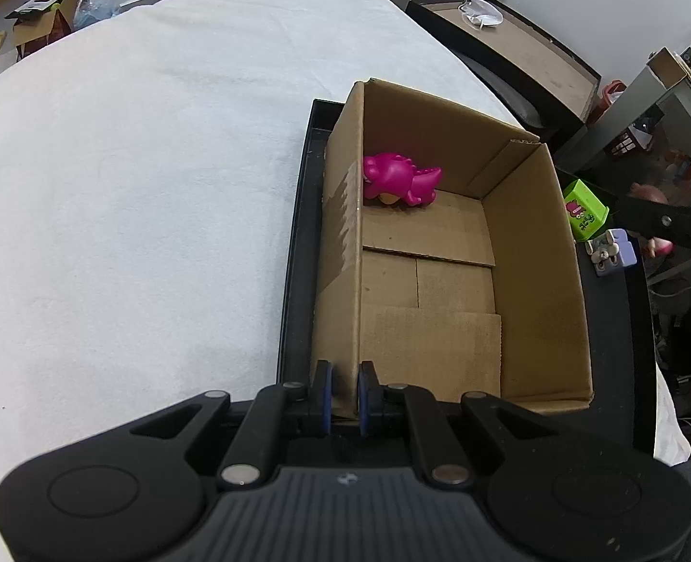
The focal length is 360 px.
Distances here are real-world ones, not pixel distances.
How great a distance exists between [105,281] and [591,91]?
89.0 cm

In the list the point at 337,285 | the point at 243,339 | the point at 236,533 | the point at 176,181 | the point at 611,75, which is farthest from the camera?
the point at 611,75

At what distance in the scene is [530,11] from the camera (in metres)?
0.614

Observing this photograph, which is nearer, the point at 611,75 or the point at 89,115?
the point at 89,115

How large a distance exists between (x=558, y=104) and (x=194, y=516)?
1.913 ft

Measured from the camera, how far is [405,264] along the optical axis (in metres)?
0.263

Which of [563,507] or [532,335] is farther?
[532,335]

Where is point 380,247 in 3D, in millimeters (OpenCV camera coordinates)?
(26, -24, 258)

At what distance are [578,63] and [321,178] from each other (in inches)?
30.66

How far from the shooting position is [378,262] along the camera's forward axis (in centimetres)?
25.8

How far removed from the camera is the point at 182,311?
8.73 inches

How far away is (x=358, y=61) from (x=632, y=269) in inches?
16.17

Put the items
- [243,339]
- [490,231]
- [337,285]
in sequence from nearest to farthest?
1. [337,285]
2. [243,339]
3. [490,231]

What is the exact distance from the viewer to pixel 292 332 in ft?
0.757

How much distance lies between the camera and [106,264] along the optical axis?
218 mm

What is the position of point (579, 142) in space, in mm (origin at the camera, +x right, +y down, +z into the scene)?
(407, -242, 492)

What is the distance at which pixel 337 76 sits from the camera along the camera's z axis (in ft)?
1.099

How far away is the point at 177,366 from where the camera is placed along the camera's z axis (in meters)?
0.209

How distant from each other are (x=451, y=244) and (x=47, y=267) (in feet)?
1.050

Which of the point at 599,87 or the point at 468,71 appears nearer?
the point at 468,71

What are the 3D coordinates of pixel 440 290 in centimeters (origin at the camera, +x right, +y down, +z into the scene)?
(7.2, 0.7, 26.4)

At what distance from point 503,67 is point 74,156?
1.835 feet

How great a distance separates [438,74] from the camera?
1.239 feet
